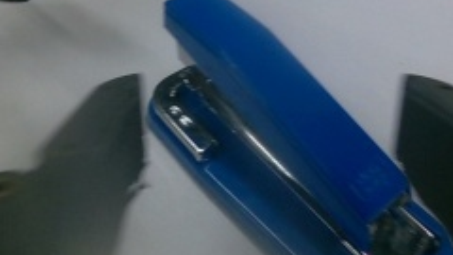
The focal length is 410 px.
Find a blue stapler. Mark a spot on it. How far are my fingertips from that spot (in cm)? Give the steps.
Where the fingertips would meet: pixel (265, 99), depth ≈ 11.2 cm
Blue stapler: pixel (268, 144), depth ≈ 14.2 cm
Forward = object depth − fingertip depth = 14.2 − 11.2 = 3.0 cm
Right of the fingertips ≈ 0.3 cm
Down from the fingertips ≈ 1.7 cm
Total distance = √(forward² + right² + down²) = √(3.0² + 0.3² + 1.7²) = 3.5 cm
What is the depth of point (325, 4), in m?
0.265
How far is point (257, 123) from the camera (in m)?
0.142
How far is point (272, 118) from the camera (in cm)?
13.4
